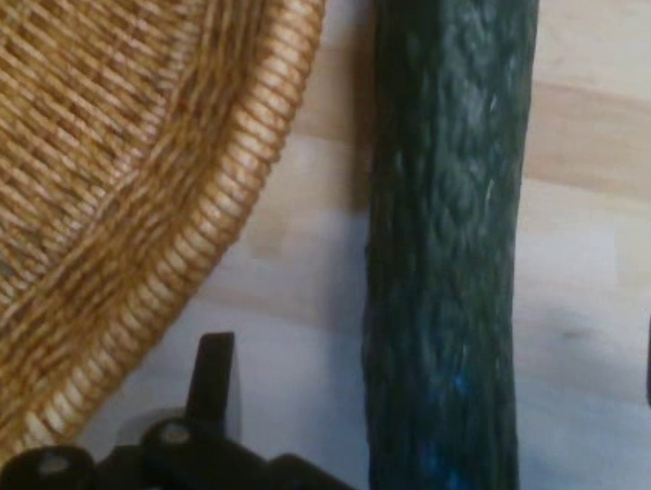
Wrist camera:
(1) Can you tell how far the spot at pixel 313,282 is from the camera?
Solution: Approximately 9.3 in
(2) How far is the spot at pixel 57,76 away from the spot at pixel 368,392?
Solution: Approximately 4.6 in
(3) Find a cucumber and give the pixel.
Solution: 454,134
